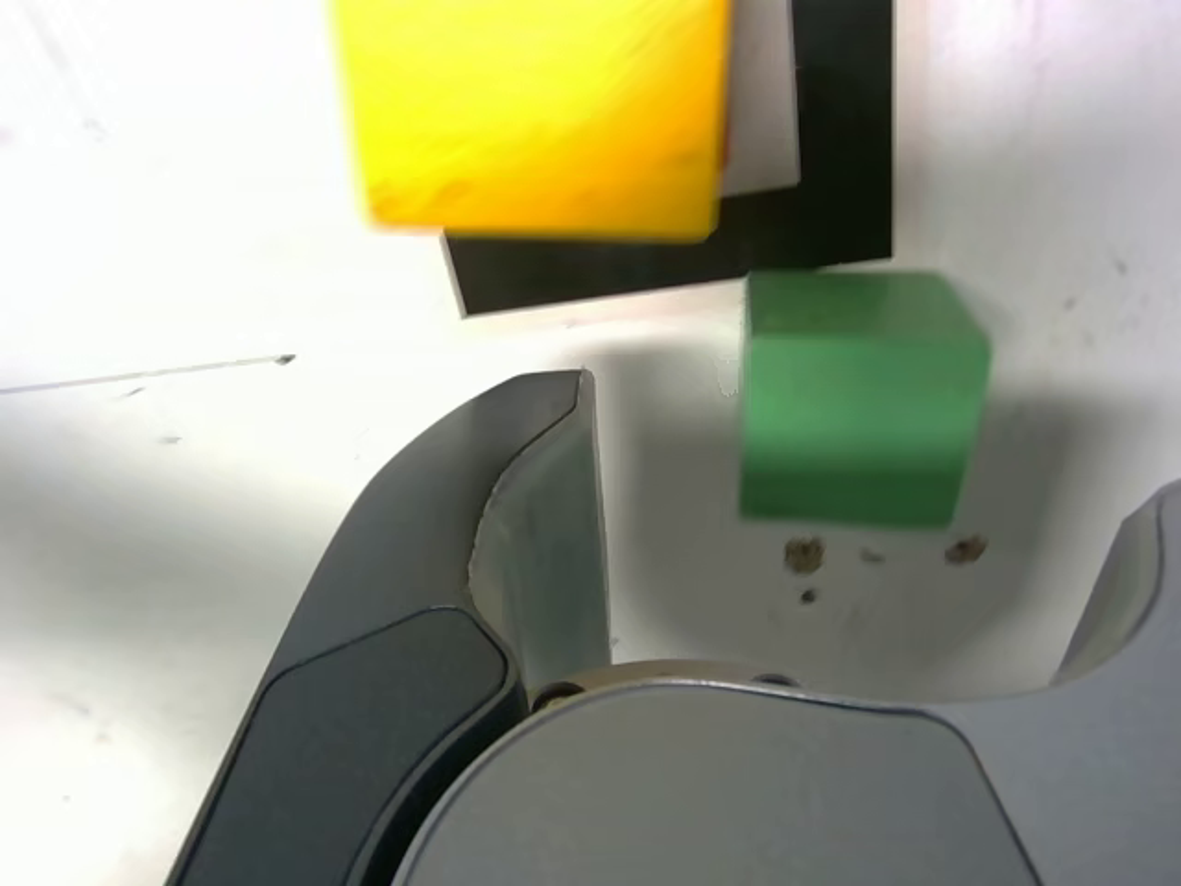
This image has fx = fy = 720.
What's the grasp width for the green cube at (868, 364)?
1.5 inches
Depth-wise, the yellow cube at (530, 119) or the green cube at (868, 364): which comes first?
The yellow cube
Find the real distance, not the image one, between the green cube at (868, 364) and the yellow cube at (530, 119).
2.8 inches
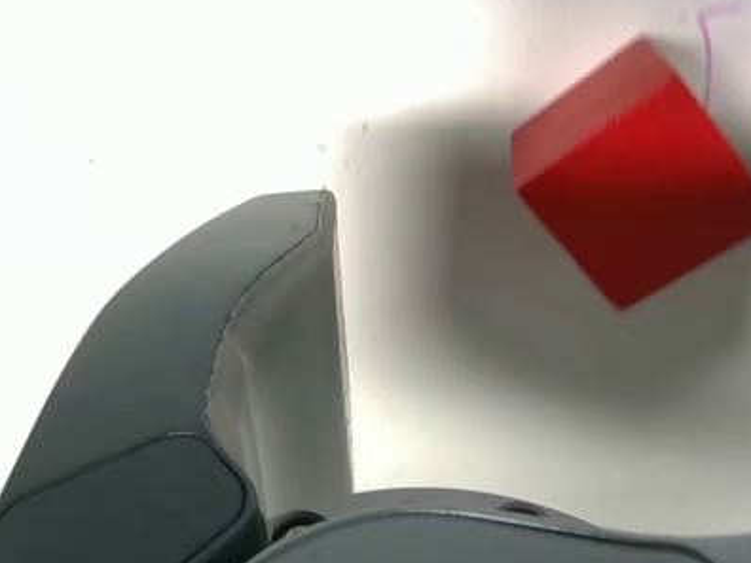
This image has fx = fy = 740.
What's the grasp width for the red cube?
1.5 inches
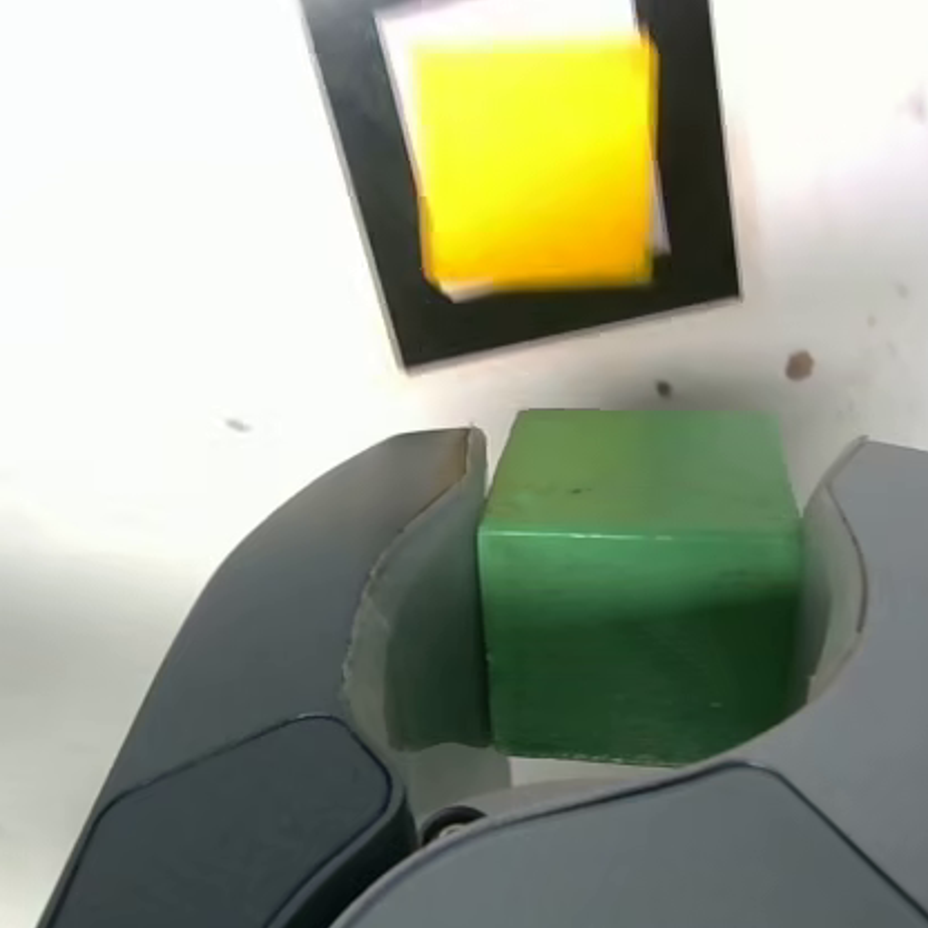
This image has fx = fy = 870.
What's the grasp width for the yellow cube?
1.6 inches
